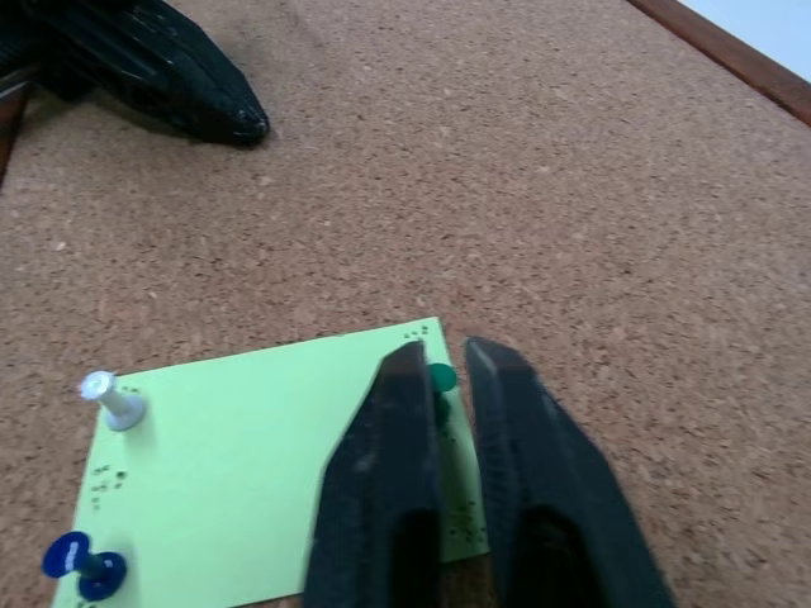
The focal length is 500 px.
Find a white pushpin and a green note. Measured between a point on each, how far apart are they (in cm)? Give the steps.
White pushpin: pixel (124, 408), depth ≈ 10.1 cm
Green note: pixel (200, 493), depth ≈ 9.4 cm
Difference across the image ≈ 2.4 cm
Depth difference = 10.1 - 9.4 = 0.7 cm
Total distance = √(difference across the image² + depth difference²) = √(2.4² + 0.7²) = 2.5 cm
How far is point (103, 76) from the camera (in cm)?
15.8
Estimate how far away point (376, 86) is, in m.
0.18
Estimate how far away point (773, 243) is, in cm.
13.3
